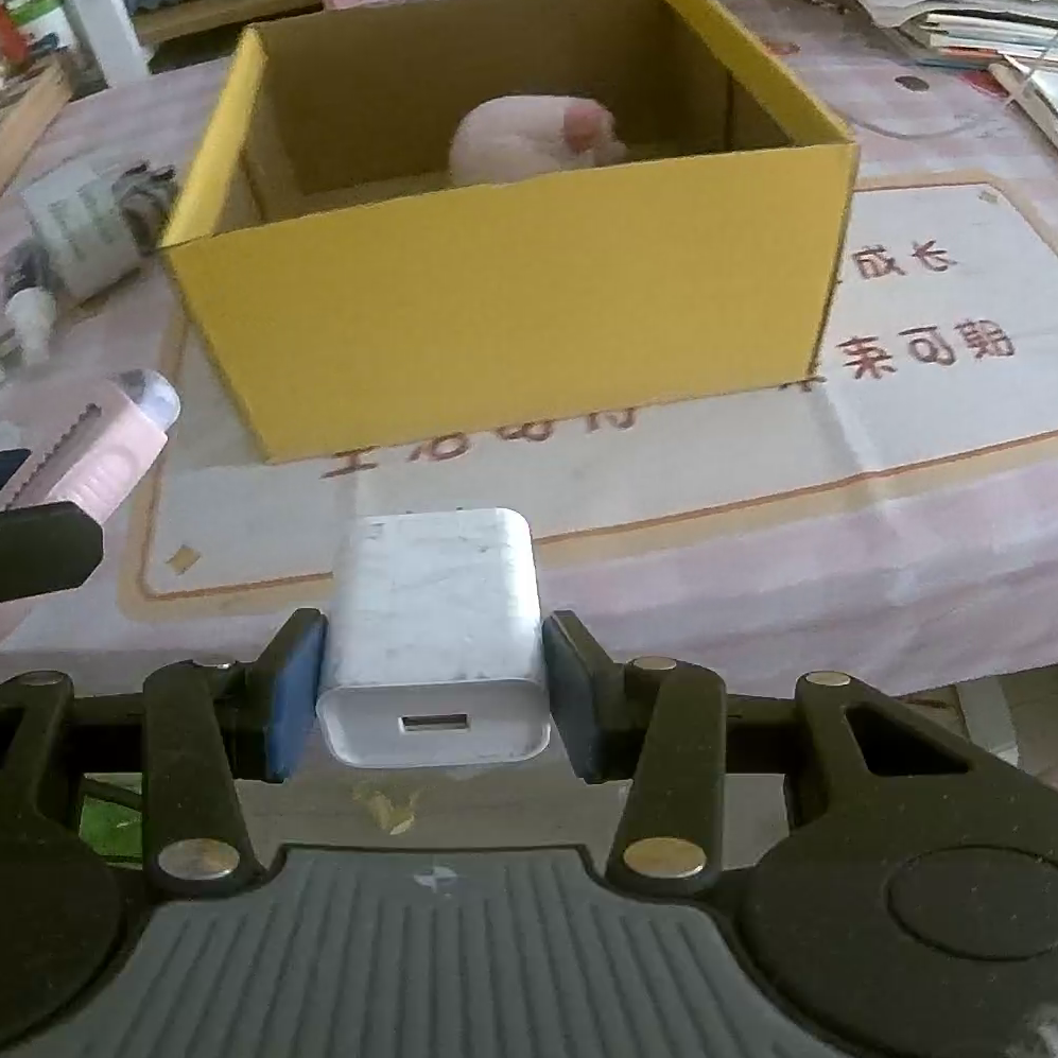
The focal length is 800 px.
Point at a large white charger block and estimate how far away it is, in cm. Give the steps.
Location: (435, 664)
Edge pixels: (327, 647), (540, 633)
Span in pixels = √((540 − 327)² + (647 − 633)²) = 213 px
True span ≈ 3.7 cm
Depth = focal length × true span ÷ span in pixels = 800 × 3.7 ÷ 213 = 13.9 cm
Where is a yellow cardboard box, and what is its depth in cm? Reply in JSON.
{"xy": [364, 300], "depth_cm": 26.8}
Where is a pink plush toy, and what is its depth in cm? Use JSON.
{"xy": [530, 133], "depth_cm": 34.1}
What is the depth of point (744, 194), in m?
0.240
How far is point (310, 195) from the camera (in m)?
0.464
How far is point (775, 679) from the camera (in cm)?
28.9
